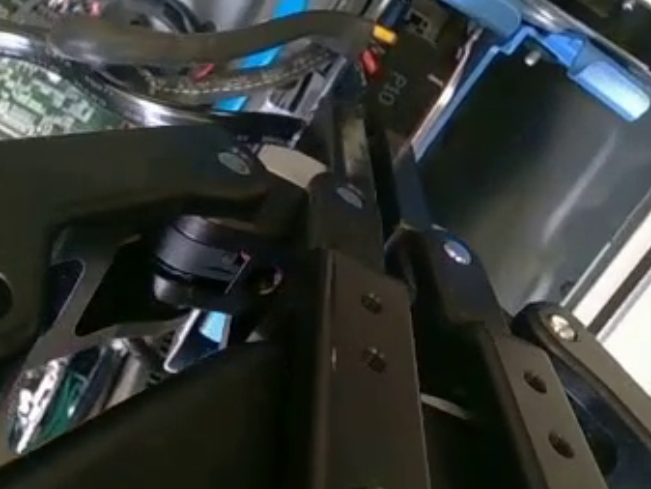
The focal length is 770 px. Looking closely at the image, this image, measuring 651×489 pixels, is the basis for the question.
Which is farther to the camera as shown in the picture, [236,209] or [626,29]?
[626,29]

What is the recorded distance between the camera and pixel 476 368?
0.10 m

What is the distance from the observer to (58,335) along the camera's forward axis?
0.308 ft

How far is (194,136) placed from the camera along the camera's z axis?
115 mm

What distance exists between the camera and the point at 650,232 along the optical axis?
0.16 m

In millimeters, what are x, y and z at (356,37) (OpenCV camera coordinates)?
(6, -43, 155)

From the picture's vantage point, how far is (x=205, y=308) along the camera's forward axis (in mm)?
110

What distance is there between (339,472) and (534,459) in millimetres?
24

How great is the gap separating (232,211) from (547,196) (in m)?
0.12

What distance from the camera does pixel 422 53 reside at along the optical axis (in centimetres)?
15.3

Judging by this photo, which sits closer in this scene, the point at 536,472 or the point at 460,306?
the point at 536,472

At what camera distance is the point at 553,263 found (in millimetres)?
187

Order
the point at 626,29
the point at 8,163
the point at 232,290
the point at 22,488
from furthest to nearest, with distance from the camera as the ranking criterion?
the point at 626,29 > the point at 232,290 > the point at 8,163 > the point at 22,488

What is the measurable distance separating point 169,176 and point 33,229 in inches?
0.99

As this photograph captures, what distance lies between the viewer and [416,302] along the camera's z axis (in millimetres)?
121

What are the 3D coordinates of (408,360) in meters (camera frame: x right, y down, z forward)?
(0.010, 0.013, 0.090)

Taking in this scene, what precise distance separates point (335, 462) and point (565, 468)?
0.03 m
